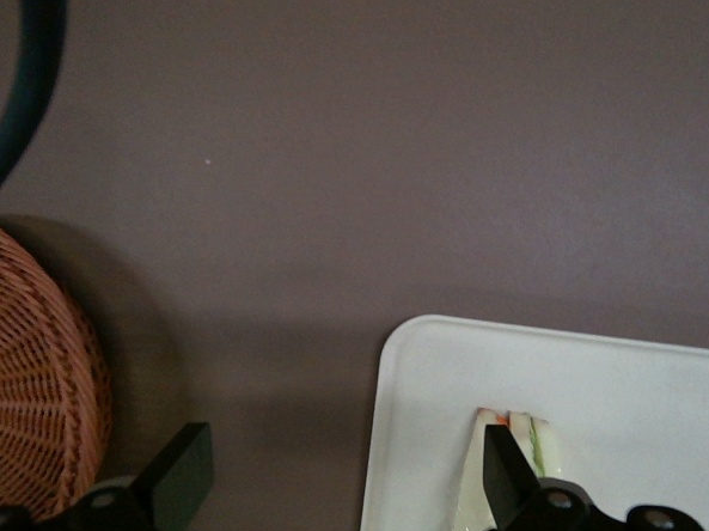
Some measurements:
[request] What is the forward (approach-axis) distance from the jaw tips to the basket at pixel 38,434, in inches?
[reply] 5.9 in.
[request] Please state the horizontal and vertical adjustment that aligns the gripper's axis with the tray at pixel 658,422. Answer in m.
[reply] The gripper should go 0.186 m to the right and 0.057 m down.
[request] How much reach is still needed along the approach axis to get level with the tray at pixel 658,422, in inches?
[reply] About 4.7 in, forward only.
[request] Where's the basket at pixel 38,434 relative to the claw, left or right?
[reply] Left, I think.
